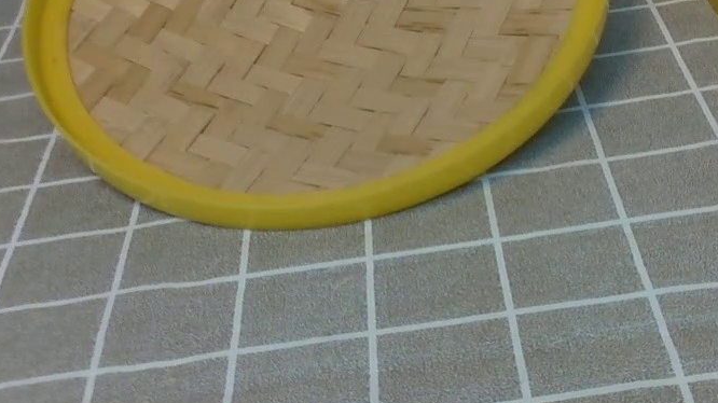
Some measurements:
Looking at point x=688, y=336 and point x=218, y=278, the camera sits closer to point x=688, y=336.
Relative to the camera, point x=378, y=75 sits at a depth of 438 mm.
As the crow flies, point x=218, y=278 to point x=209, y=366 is 46 mm.
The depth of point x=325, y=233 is 379 mm.
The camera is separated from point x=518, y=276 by 341 mm.
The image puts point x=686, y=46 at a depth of 442 mm.
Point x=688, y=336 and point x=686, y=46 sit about 185 mm from each other.
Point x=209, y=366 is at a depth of 332 mm.
